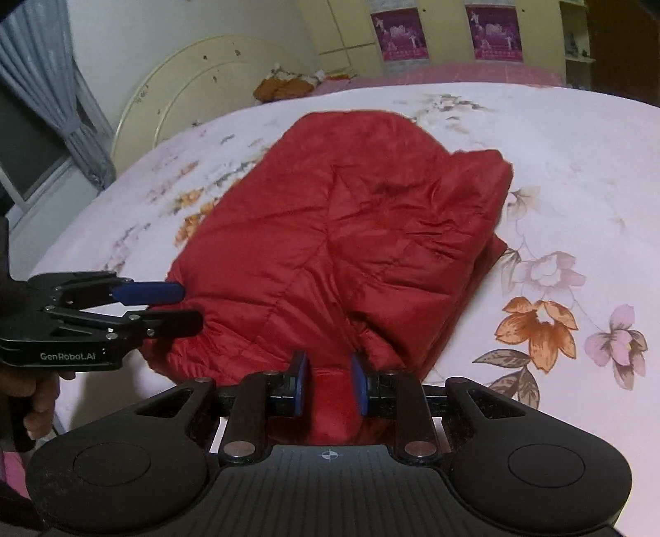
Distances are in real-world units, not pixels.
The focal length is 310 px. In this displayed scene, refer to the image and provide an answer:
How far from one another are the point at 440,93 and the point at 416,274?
1.636 ft

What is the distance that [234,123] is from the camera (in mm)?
686

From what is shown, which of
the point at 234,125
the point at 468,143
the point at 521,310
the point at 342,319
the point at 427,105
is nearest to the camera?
the point at 342,319

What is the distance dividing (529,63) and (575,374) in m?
2.489

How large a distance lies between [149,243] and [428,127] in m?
0.434

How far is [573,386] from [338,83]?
216.1 centimetres

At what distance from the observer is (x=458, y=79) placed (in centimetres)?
120.5

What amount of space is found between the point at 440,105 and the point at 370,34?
84.01 inches

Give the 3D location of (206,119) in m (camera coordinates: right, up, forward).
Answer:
(-0.726, 0.974, 1.496)

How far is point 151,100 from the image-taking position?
1.171m

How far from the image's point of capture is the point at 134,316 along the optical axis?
0.486ft

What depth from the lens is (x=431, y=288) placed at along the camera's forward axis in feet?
0.466

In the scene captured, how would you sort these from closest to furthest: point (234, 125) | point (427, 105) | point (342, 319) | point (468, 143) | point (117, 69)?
point (342, 319), point (468, 143), point (427, 105), point (234, 125), point (117, 69)

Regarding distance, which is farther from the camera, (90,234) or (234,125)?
(234,125)

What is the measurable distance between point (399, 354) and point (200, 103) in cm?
186.1

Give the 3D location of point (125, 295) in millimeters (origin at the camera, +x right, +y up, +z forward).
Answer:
(-156, -6, 195)

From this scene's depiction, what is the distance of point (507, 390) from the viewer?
15.4cm

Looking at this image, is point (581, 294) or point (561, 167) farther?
point (561, 167)

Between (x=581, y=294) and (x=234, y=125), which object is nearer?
(x=581, y=294)

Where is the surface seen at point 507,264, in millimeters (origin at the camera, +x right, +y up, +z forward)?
(133, 18, 206)

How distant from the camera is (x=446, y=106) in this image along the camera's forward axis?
0.416m

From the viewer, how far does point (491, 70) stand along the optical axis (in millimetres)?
1226

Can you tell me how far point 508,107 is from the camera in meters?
0.371
